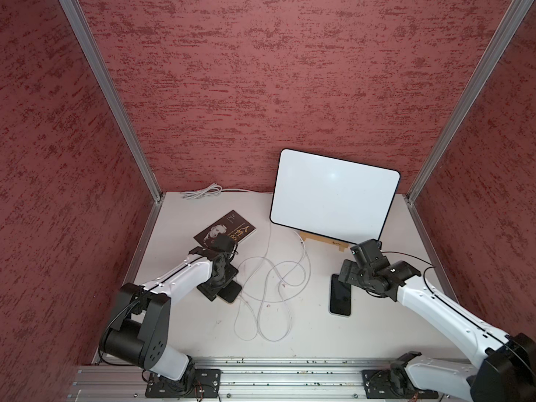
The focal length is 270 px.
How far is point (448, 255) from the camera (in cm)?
102.5
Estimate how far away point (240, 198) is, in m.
1.232
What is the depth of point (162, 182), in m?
1.213
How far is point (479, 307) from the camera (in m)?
0.864
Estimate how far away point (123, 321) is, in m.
0.452
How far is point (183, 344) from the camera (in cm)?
83.2
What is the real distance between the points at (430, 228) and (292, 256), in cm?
62.0
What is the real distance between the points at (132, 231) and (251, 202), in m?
0.506
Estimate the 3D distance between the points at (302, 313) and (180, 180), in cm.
78.0
